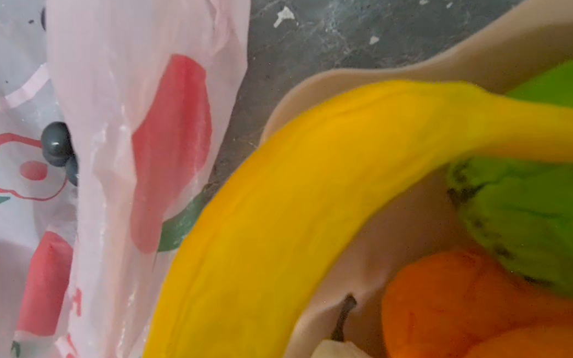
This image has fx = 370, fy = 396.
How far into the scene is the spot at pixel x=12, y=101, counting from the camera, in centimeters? About 20.2 centimeters.
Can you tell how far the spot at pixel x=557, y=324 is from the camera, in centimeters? Approximately 13.1 centimeters.
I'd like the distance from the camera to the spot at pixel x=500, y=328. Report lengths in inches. Its depth is about 5.3 inches.
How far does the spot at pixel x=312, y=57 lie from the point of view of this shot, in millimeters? The depth is 201 millimeters.
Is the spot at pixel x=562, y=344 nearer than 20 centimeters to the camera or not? Yes.
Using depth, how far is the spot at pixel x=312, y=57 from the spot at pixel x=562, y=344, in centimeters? Just about 14.4 centimeters.
